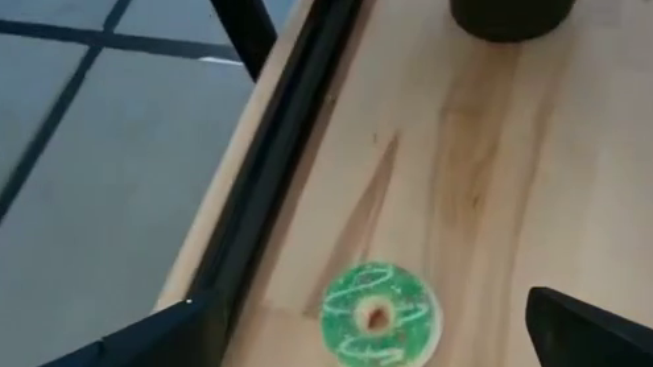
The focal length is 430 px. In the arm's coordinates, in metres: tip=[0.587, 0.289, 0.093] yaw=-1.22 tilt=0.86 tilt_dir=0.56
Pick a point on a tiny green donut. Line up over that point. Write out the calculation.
Tiny green donut: pixel (379, 321)
Where the gripper would land: (403, 352)
Error right in the image ≈ -0.009 m
Error up in the image ≈ 0.012 m
Image right, in the arm's axes = (cos(yaw), sin(yaw)) = (cos(-1.22), sin(-1.22)) = (0.344, -0.939)
Image up, in the arm's axes = (-sin(yaw), cos(yaw)) = (0.939, 0.344)
Move = error right · image right + error up · image up = -0.009 · (0.344, -0.939) + 0.012 · (0.939, 0.344) = (0.008, 0.013) m
New position = tip + move = (0.587, 0.289) + (0.008, 0.013) = (0.595, 0.302) m
Distance to move = √(0.008² + 0.013²) = 0.015 m
Lined up before moving (within 0.02 m)? 0.015 < 0.02, so yes
